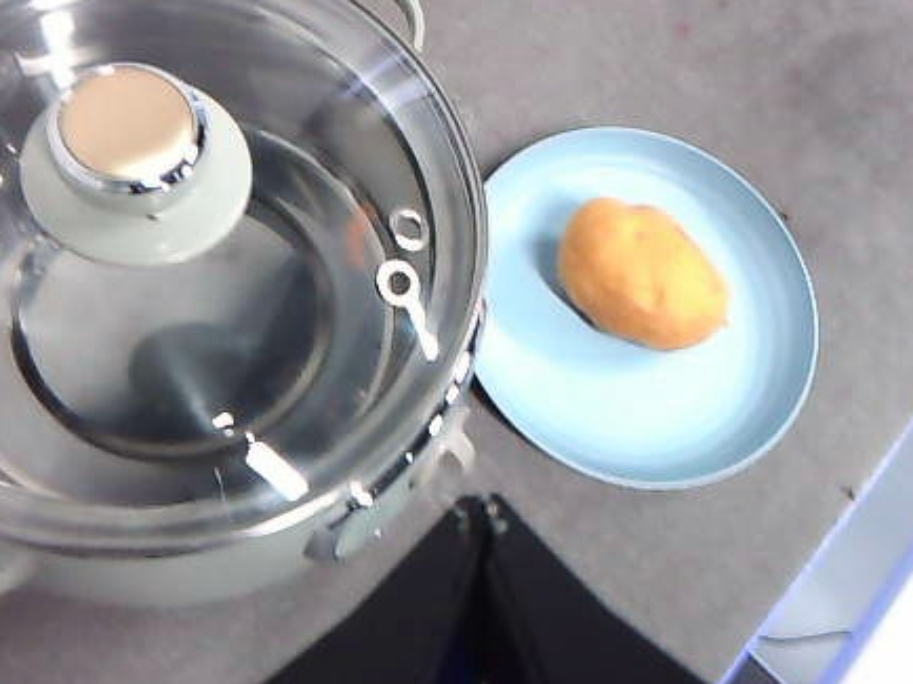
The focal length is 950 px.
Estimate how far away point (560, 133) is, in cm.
55.1
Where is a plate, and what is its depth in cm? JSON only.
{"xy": [739, 398], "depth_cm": 50.4}
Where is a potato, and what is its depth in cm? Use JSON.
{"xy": [638, 270], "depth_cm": 46.3}
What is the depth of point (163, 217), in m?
0.302
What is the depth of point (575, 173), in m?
0.535
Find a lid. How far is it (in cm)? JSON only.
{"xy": [299, 144], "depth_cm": 44.4}
